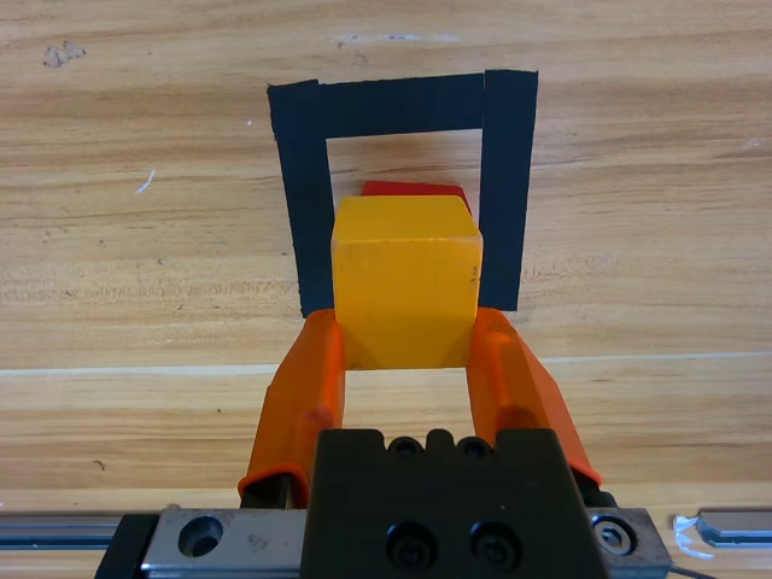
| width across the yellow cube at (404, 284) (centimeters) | 4 |
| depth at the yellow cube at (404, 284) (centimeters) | 13 |
